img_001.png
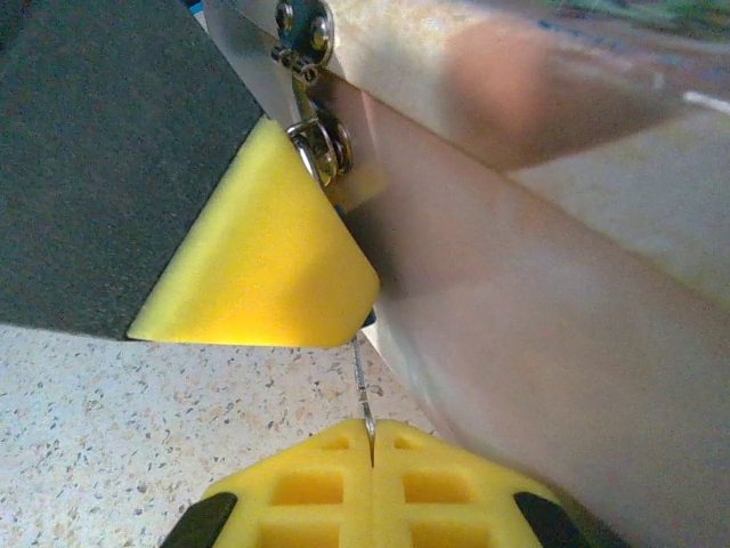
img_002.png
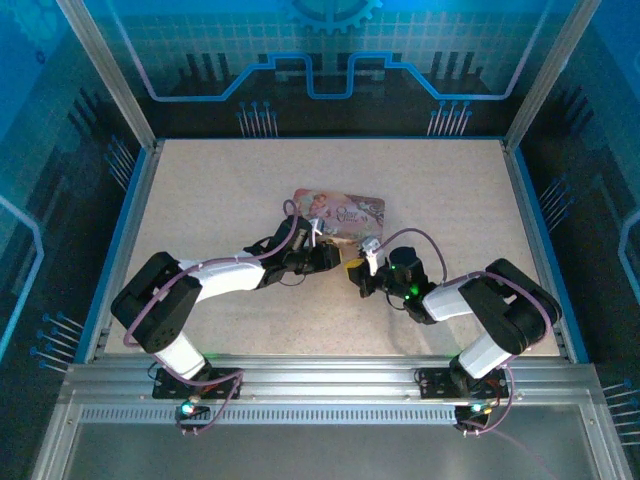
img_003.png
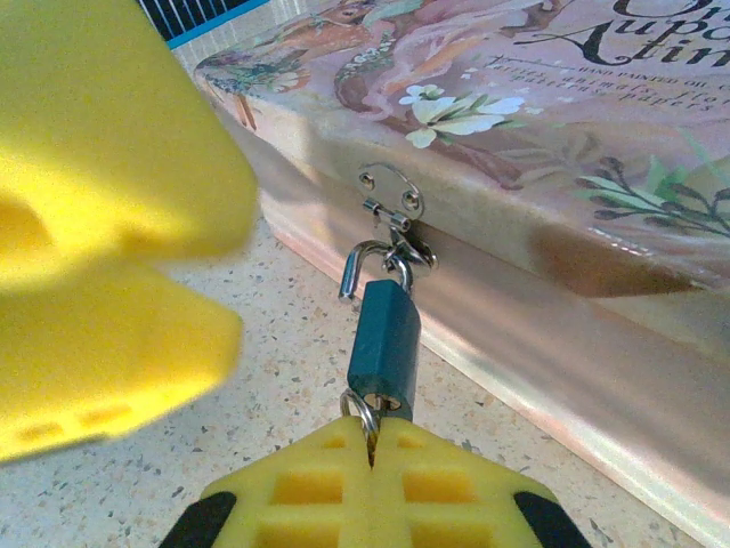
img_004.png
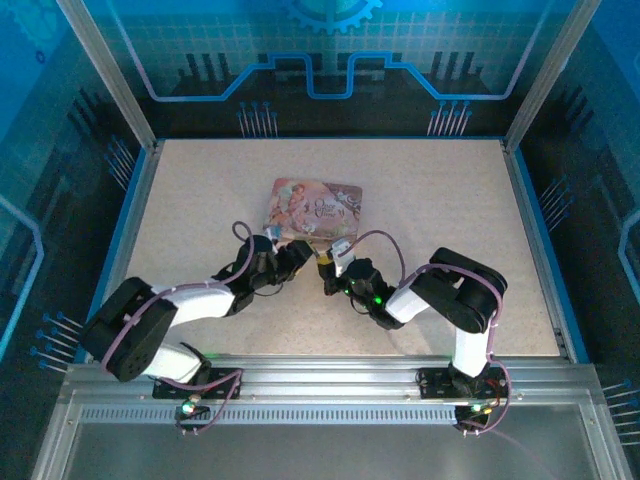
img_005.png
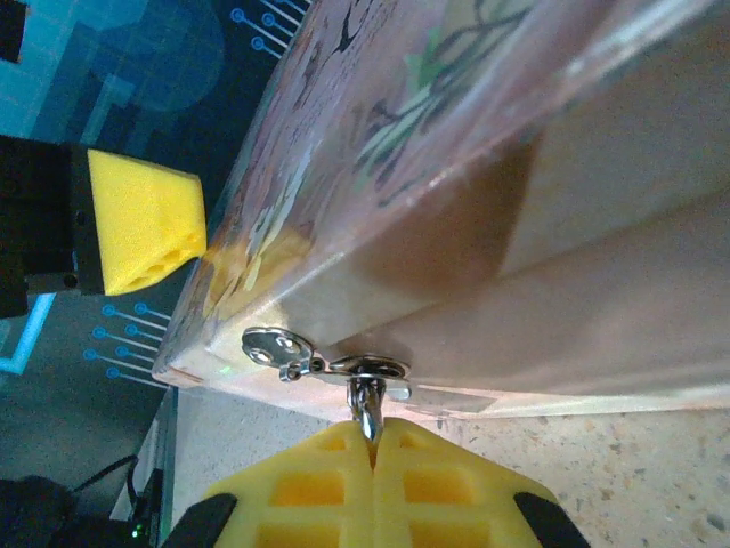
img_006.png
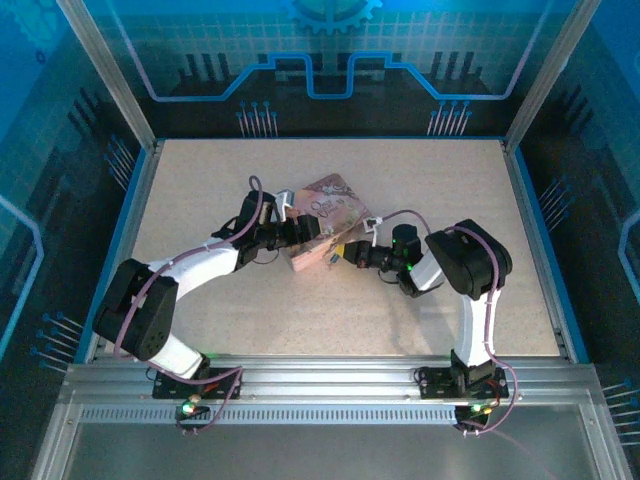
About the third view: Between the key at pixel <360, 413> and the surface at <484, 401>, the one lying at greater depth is the surface at <484, 401>.
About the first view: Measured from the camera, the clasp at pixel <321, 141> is 3.5 inches away.
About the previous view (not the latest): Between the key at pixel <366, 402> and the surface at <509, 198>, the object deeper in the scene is the key at pixel <366, 402>.
